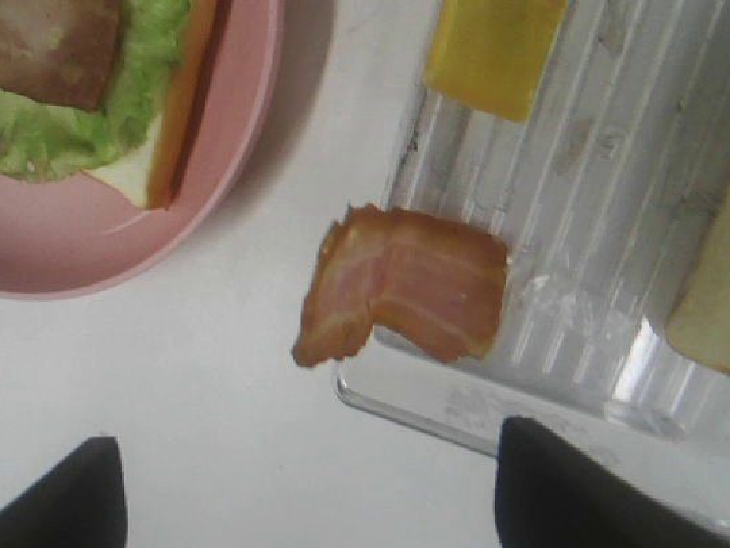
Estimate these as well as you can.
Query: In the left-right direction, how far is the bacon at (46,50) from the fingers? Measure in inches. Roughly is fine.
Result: Left by 3 in.
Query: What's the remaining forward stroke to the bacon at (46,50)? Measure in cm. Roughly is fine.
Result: About 15 cm.
